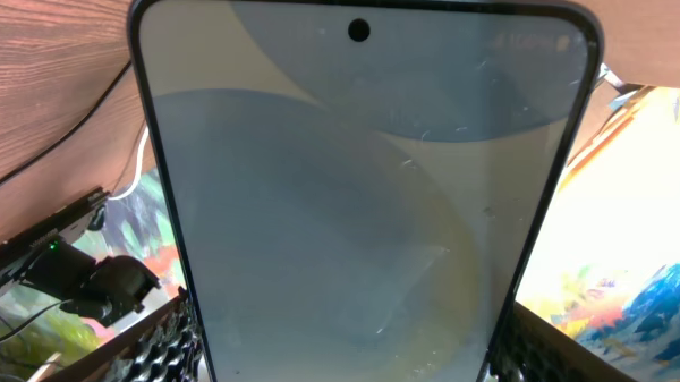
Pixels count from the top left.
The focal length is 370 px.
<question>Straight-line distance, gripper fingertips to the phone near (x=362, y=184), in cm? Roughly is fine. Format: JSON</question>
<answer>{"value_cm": 4}</answer>
